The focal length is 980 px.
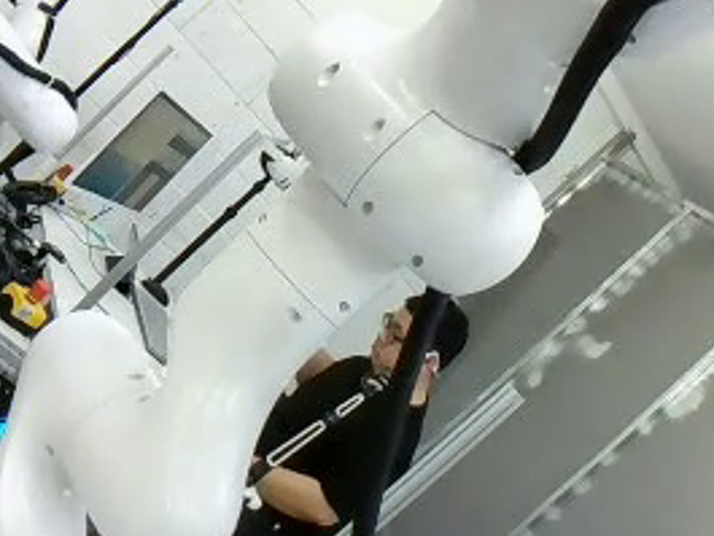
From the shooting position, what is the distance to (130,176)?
282.5 cm

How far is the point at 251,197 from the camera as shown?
3.107m

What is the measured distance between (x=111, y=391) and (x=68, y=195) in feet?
7.011

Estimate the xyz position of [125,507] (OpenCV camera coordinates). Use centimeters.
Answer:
(-17.0, 17.2, 68.5)

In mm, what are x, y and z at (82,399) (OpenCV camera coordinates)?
(-214, 99, 735)

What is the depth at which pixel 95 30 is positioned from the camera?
10.514 ft

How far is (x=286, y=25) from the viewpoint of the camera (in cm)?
341.2

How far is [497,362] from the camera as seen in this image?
145.68 inches

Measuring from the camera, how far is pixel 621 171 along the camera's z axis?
403.1 cm

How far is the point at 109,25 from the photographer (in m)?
3.206

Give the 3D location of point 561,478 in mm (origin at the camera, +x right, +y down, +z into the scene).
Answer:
(684, 688, 3152)

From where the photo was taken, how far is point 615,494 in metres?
2.982

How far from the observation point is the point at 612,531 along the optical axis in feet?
9.481
